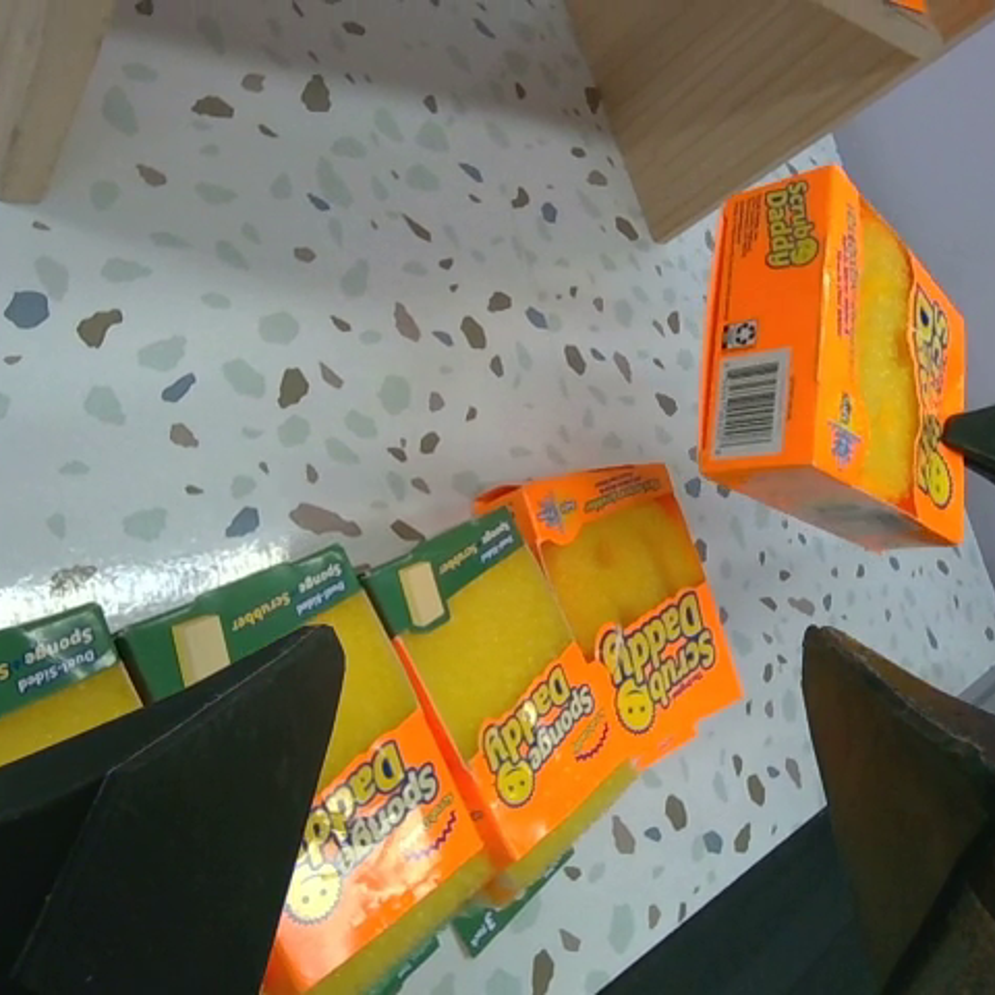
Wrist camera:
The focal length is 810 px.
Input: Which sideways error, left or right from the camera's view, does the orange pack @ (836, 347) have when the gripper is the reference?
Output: Right
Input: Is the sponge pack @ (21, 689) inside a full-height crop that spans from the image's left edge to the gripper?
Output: Yes
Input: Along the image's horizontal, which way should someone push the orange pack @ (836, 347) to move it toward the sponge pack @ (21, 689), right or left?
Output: Left
